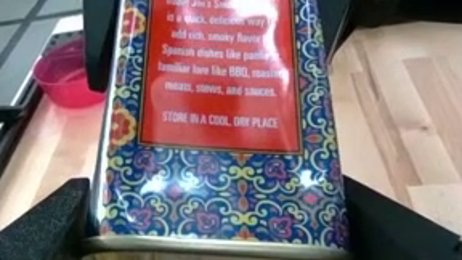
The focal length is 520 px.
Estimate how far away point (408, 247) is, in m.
0.072
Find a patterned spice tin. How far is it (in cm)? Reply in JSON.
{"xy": [220, 214], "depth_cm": 8.4}
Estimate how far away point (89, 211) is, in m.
0.090
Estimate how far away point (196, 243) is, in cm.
8.2
